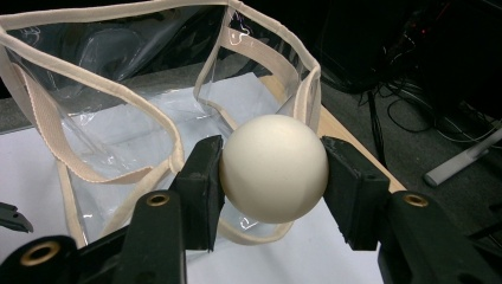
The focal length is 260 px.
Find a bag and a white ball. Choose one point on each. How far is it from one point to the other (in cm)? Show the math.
Bag: at (135, 78), depth: about 30.8 cm
White ball: at (274, 169), depth: about 8.4 cm
Offset across the image: about 16.9 cm
Depth offset = 30.8 - 8.4 = 22.4 cm
Total distance = sqrt(offset across the image^2 + depth offset^2) = sqrt(16.9^2 + 22.4^2) = 28.1 cm
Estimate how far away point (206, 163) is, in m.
0.083
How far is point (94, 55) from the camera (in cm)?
25.1
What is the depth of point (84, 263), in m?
0.063
